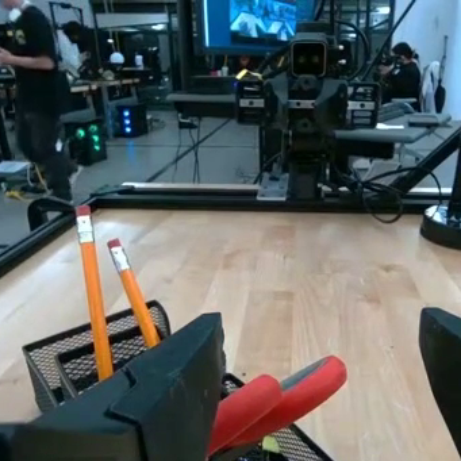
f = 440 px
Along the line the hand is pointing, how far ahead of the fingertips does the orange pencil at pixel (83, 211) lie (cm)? I'd say 13.8 centimeters.
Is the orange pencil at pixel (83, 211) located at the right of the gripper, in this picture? No.
